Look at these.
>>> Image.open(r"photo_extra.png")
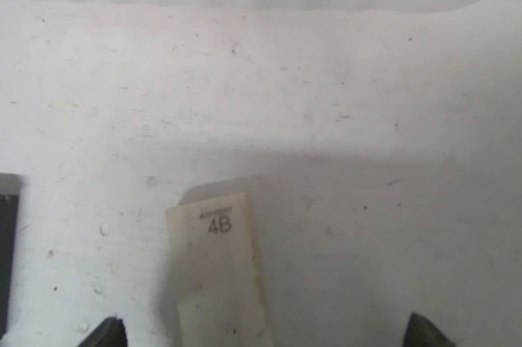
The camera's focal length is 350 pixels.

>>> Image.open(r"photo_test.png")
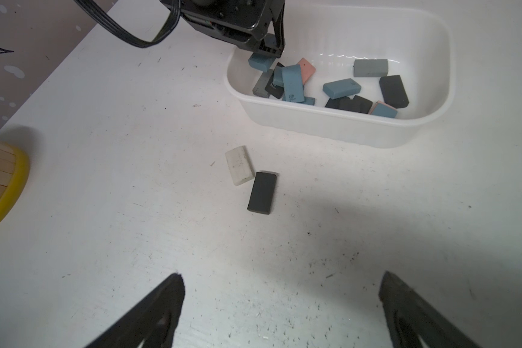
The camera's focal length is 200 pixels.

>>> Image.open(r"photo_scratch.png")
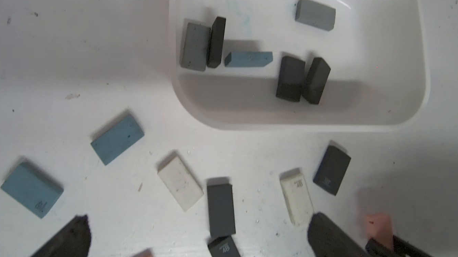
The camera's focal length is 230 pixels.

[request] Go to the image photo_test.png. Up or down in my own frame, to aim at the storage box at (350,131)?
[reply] up
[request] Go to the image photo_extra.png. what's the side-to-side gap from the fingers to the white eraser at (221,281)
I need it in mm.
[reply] 12 mm left
